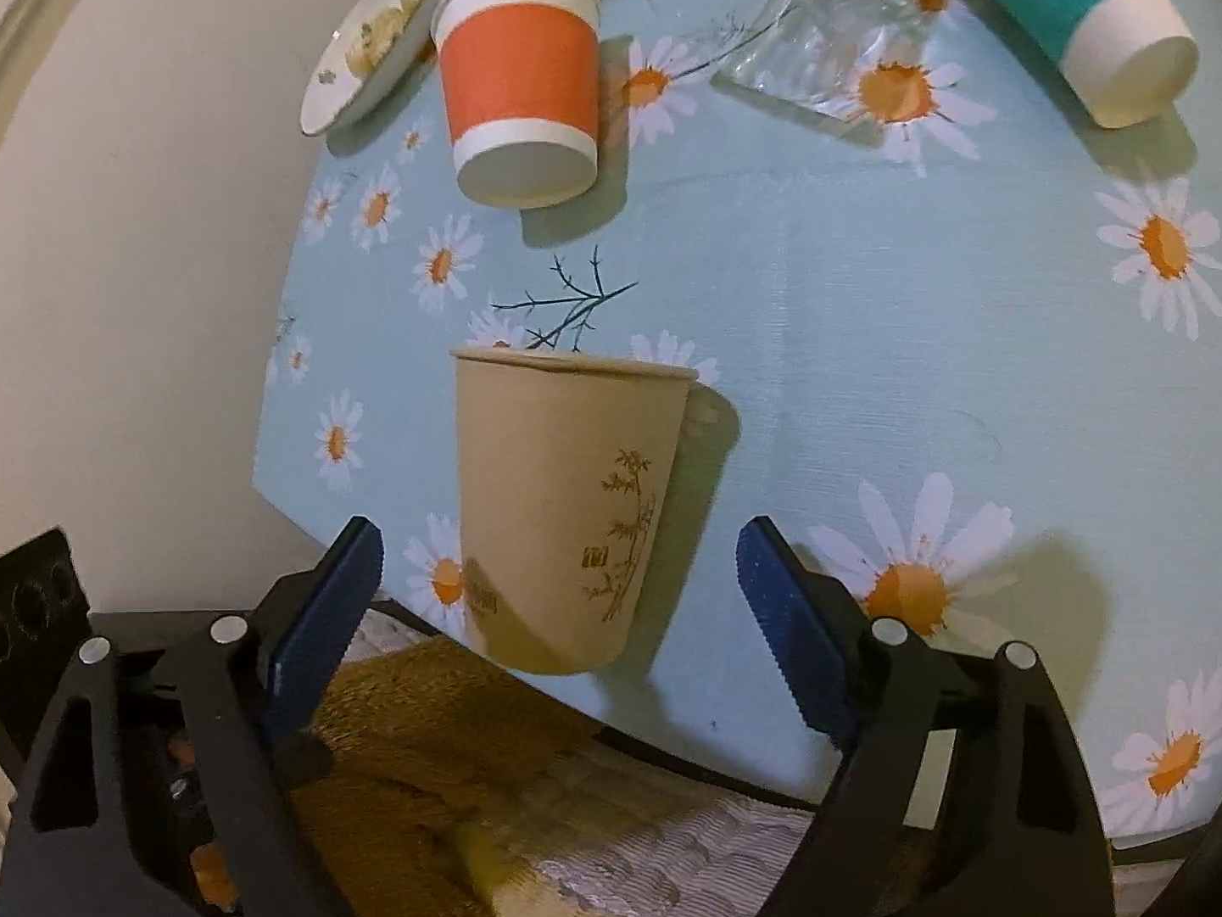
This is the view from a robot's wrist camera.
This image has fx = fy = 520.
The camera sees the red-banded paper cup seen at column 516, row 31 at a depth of 162 millimetres.
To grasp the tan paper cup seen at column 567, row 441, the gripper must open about 52 millimetres.
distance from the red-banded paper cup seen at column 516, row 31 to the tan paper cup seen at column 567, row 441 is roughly 155 millimetres
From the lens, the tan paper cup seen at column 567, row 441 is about 117 millimetres away.
